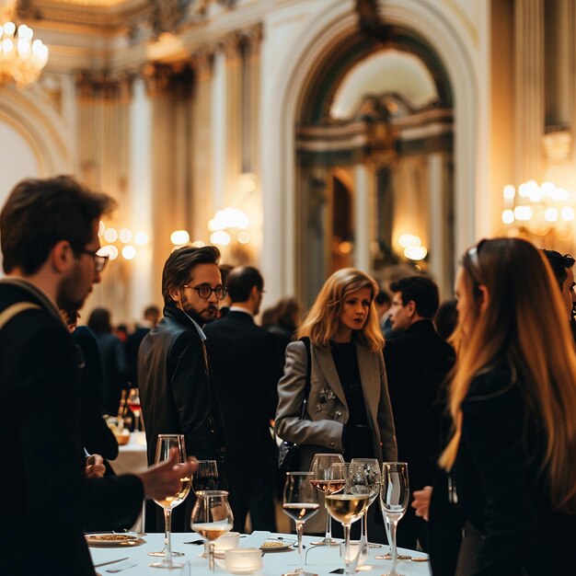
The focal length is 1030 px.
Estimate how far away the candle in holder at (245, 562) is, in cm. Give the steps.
Edges: (224, 561), (262, 561)
Real span ≈ 10.4 cm
Span in the image = 262 - 224 = 38 px
Depth = focal length · real span / span in the image = 1030 · 10.4 / 38 = 281.9 cm
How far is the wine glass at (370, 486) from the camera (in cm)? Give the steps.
Edges: (364, 458), (364, 554)
Real span ≈ 26.5 cm
Span in the image = 554 - 458 = 96 px
Depth = focal length · real span / span in the image = 1030 · 26.5 / 96 = 284.3 cm
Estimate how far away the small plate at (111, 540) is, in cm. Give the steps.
Edges: (86, 540), (144, 540)
Real span ≈ 18.5 cm
Span in the image = 144 - 86 = 58 px
Depth = focal length · real span / span in the image = 1030 · 18.5 / 58 = 328.5 cm
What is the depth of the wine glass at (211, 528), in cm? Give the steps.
Edges: (211, 490), (211, 570)
Real span ≈ 20.5 cm
Span in the image = 570 - 490 = 80 px
Depth = focal length · real span / span in the image = 1030 · 20.5 / 80 = 263.9 cm
